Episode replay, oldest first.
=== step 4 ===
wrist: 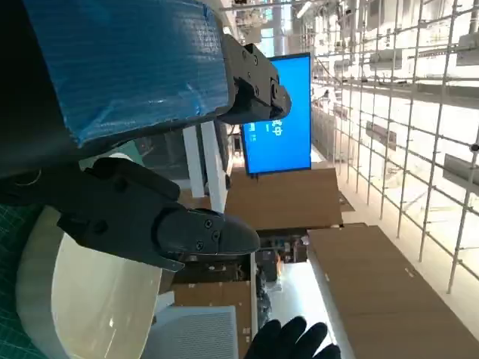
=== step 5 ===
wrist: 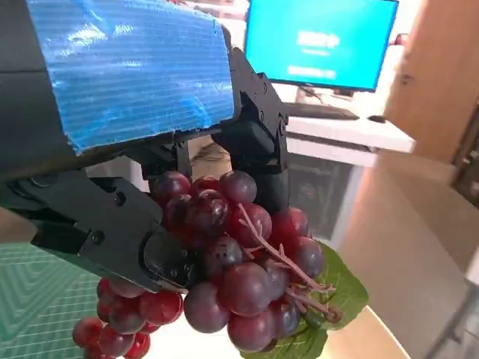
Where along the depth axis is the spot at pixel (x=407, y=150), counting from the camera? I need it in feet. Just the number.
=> 3.7
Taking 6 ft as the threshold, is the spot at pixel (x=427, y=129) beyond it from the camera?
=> Yes.
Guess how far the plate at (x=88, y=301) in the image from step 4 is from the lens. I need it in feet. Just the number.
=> 1.1
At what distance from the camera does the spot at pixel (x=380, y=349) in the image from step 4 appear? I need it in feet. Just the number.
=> 6.6
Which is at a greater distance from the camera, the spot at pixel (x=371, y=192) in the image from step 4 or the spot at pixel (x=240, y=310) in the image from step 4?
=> spot at pixel (x=371, y=192) in the image from step 4
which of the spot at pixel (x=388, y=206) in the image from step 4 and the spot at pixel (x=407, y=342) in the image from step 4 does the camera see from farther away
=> spot at pixel (x=388, y=206) in the image from step 4
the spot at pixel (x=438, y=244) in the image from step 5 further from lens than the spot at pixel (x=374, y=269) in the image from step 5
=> Yes.
